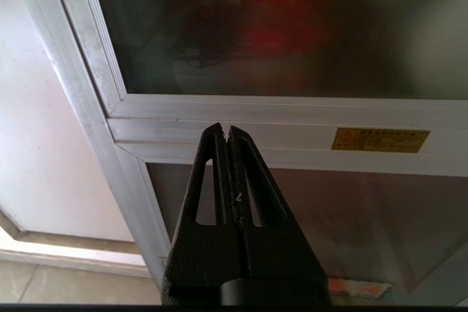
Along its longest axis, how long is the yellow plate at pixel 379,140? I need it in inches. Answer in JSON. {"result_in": 3.5}
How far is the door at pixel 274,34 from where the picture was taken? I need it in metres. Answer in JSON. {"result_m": 0.260}
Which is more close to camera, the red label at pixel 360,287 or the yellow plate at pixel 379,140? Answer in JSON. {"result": "yellow plate"}
